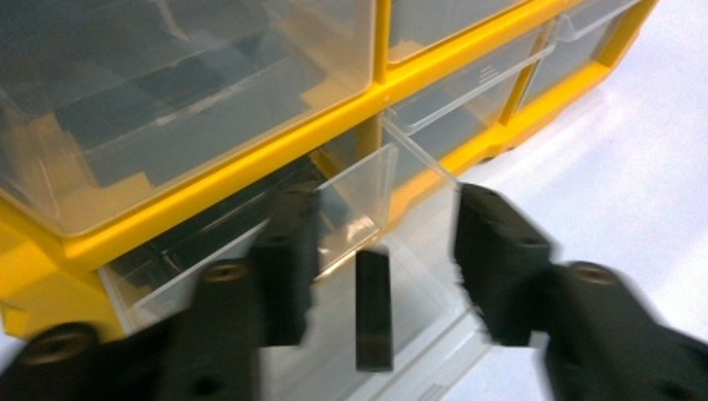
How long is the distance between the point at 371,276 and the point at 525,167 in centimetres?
15.9

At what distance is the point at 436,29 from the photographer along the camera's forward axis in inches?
5.79

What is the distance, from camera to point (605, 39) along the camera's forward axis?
0.273 meters

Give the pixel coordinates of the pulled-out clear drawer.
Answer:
[424,289]

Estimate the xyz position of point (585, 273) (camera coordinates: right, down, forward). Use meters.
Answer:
(0.045, 0.014, 0.070)

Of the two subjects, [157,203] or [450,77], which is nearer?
[157,203]

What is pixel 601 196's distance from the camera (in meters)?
0.256

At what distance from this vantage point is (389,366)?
160 millimetres

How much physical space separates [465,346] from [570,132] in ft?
0.645

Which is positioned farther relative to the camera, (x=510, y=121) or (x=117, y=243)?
(x=510, y=121)

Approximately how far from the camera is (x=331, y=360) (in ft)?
0.648

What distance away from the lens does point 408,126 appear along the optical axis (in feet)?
0.533

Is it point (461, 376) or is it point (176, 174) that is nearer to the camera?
point (176, 174)

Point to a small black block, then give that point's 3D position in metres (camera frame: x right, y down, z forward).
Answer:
(373, 311), at (0.009, 0.053, 0.175)

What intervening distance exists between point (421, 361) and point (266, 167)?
0.138 metres

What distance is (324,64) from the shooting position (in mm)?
123

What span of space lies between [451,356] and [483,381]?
0.065ft

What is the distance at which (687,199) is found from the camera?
0.835 ft

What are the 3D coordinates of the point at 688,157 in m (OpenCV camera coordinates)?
(0.256, -0.033, 0.276)
